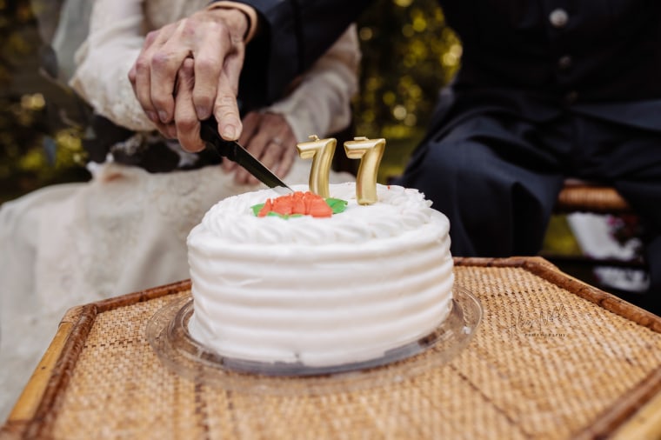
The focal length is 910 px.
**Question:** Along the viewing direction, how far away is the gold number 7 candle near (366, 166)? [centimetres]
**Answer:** approx. 78.1 centimeters

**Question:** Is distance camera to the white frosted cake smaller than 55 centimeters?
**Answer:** no

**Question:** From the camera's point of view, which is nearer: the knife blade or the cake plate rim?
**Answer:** the cake plate rim

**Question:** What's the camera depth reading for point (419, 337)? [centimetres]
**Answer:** approx. 73.3 centimeters

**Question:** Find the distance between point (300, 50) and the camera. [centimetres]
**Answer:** approx. 117.5 centimeters

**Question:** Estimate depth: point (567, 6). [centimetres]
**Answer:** approx. 117.5 centimeters

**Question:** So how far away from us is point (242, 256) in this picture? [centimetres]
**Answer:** approx. 69.7 centimeters

